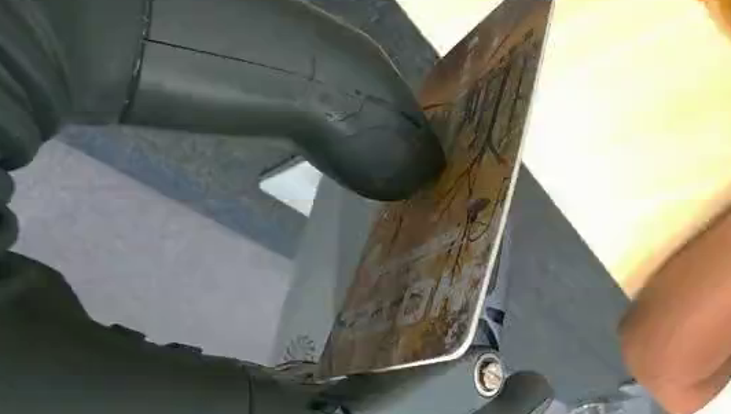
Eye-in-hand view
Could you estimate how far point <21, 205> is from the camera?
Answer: 1.579 meters
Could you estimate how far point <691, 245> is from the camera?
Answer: 0.470 meters
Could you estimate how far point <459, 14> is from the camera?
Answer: 0.286 meters
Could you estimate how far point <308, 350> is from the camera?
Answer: 1.214 meters
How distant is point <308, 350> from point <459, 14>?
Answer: 1.017 meters
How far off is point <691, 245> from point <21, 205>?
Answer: 1.585 meters
